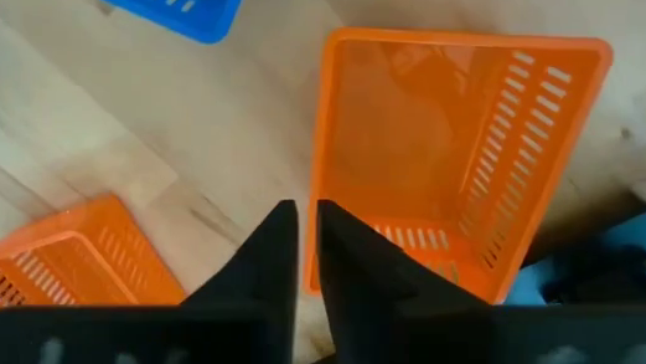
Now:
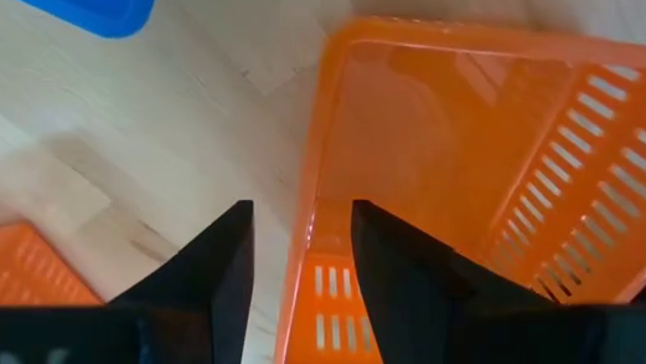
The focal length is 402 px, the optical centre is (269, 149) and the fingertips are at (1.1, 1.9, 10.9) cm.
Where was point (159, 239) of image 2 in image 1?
[211, 207]
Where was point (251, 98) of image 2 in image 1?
[282, 90]
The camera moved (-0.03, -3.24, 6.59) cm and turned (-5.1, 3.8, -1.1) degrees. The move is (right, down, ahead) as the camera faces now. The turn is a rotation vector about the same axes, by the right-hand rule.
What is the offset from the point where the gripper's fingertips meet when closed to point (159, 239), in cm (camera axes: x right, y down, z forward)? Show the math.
Same point in image 1: (211, 207)
Lens distortion: small
Without the rotation = (211, 207) rotated by (5.1, -3.8, 1.1) degrees = (183, 170)
Shift in y = 170 - 239 = -69 px
Pixels from centre = 170 - 149 = 21 px
Depth = (focal length * move down - pixels from centre * move ahead) / shift = (402 * (-3.24) - 21 * 6.59) / (-69) = (-1302.48 - 138.39) / (-69) = -1440.87 / (-69) = 20.9 cm
Right of the camera = (x - centre x) * depth / focal length = (159 - 269) * 20.9 / 402 = -5.7 cm
Down from the camera = (y - centre y) * depth / focal length = (239 - 149) * 20.9 / 402 = 4.7 cm
From the fingertips = (right, down, depth) - fingertips = (-5.7, 4.7, 20.9) - (1.1, 1.9, 10.9) = (-6.8, 2.8, 10.0) cm
Is that point where the fingertips would close? no
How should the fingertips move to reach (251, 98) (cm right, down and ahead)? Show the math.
Same point in image 1: (282, 90)
Lens distortion: small
Without the rotation = (282, 90) rotated by (5.1, -3.8, 1.1) degrees = (257, 53)
Shift in y = 53 - 98 = -45 px
Pixels from centre = 53 - 149 = -96 px
Depth = (focal length * move down - pixels from centre * move ahead) / shift = (402 * (-3.24) - (-96) * 6.59) / (-45) = (-1302.48 - (-632.64)) / (-45) = -669.84 / (-45) = 14.9 cm
Right of the camera = (x - centre x) * depth / focal length = (251 - 269) * 14.9 / 402 = -0.7 cm
Down from the camera = (y - centre y) * depth / focal length = (98 - 149) * 14.9 / 402 = -1.9 cm
From the fingertips = (right, down, depth) - fingertips = (-0.7, -1.9, 14.9) - (1.1, 1.9, 10.9) = (-1.8, -3.8, 4.0) cm
Is that point where the fingertips would close? no
